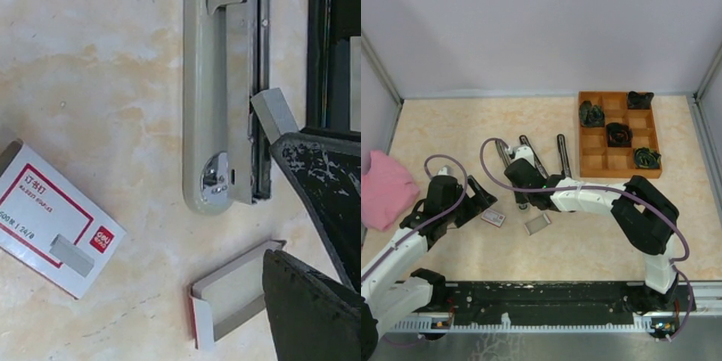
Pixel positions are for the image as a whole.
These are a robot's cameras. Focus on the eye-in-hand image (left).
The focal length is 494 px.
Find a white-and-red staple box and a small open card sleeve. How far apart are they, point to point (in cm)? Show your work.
White-and-red staple box: pixel (39, 230), depth ≈ 20.3 cm
Small open card sleeve: pixel (232, 294), depth ≈ 28.8 cm
Gap in the image plane ≈ 10.8 cm
Depth gap = 28.8 − 20.3 = 8.5 cm
Straight-line distance = √(gap in the image plane² + depth gap²) = √(10.8² + 8.5²) = 13.7 cm
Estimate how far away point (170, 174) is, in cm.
25.1
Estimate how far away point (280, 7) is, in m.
0.269
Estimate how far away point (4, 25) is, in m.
0.188
